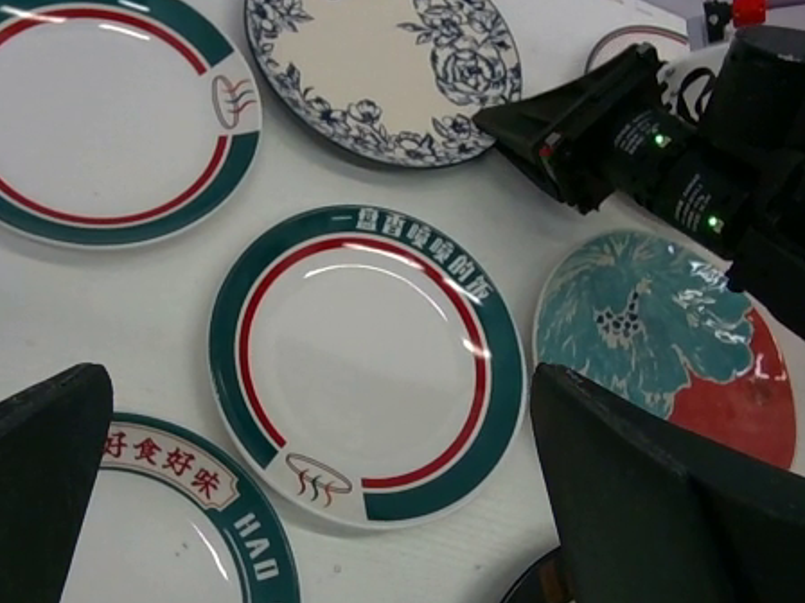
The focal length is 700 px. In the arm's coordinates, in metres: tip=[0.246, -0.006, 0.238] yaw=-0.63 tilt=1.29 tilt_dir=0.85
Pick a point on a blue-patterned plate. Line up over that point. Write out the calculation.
Blue-patterned plate: at (374, 36)
Going straight down, the gripper lands at: (198, 503)
Gap right in the image ≈ 0.107 m
Gap up in the image ≈ 0.347 m
Image right, in the arm's axes = (cos(yaw), sin(yaw)) = (cos(-0.63), sin(-0.63)) = (0.808, -0.589)
Image up, in the arm's axes = (-sin(yaw), cos(yaw)) = (0.589, 0.808)
Move = gap right × image right + gap up × image up = 0.107 × (0.808, -0.589) + 0.347 × (0.589, 0.808) = (0.291, 0.217) m
Goal = tip + move = (0.246, -0.006) + (0.291, 0.217) = (0.537, 0.211) m
Distance to move = √(0.291² + 0.217²) = 0.363 m
Already lined up (within 0.02 m)? 0.363 ≥ 0.02, so no
